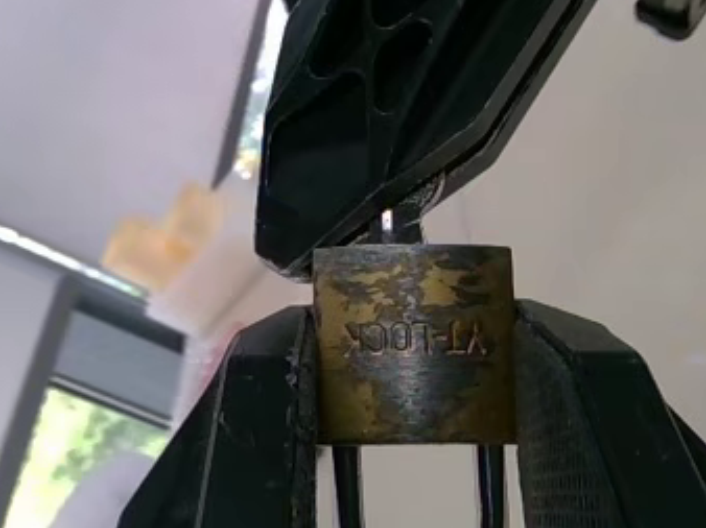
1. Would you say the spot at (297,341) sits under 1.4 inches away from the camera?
no
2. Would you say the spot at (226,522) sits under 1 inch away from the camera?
no
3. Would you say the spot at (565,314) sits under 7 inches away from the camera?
yes
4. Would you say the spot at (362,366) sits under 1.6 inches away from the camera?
no
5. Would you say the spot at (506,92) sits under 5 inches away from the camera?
yes
